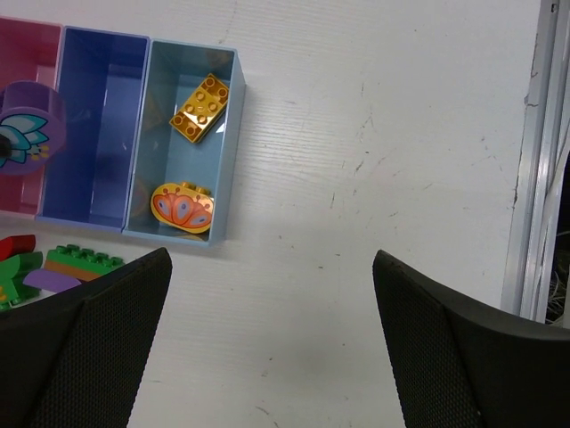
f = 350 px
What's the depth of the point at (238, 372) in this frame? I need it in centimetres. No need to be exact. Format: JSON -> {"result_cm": 36}
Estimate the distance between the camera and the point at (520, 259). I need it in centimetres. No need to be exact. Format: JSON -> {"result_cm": 36}
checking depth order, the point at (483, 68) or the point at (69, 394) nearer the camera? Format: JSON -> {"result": "point at (69, 394)"}
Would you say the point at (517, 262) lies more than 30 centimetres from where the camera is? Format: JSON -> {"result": true}
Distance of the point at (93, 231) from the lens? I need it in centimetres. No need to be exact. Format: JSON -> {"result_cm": 36}
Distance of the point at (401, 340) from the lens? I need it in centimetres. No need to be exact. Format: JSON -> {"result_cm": 11}
